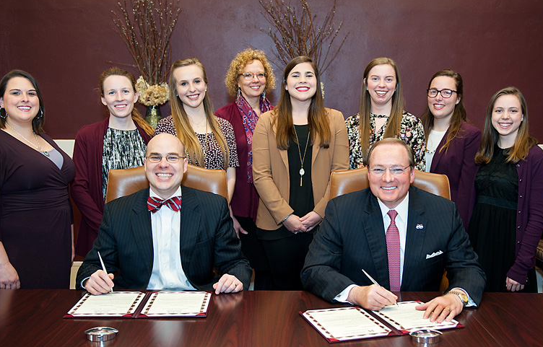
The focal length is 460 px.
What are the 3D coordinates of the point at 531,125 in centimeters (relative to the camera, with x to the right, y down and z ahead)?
(258, -47, 470)

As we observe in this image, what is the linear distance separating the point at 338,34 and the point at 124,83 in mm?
2475

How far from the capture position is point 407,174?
2.05 meters

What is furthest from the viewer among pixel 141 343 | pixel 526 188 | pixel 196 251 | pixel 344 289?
pixel 526 188

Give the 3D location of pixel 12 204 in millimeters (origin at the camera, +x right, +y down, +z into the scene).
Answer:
(-1419, 170, 2498)

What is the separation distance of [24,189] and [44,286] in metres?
0.57

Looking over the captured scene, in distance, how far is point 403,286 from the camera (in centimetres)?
203

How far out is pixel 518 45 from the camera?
4638 millimetres

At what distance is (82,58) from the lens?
460 cm

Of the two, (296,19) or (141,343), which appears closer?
(141,343)

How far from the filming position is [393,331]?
1477 millimetres

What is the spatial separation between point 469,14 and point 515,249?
2.66 metres

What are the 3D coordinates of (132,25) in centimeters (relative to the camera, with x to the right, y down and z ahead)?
(-137, -146, 450)

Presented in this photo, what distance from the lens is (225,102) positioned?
15.6 ft

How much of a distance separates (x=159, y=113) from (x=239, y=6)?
1.36m

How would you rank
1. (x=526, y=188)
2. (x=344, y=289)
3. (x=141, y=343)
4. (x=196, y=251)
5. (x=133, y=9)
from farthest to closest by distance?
1. (x=133, y=9)
2. (x=526, y=188)
3. (x=196, y=251)
4. (x=344, y=289)
5. (x=141, y=343)

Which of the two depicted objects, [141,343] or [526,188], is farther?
[526,188]

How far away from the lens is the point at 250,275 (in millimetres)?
2068

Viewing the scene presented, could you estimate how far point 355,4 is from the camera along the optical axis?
15.0ft

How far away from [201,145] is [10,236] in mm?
1206

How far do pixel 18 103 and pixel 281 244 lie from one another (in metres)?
1.73

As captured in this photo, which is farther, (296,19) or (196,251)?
(296,19)

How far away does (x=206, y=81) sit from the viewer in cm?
307
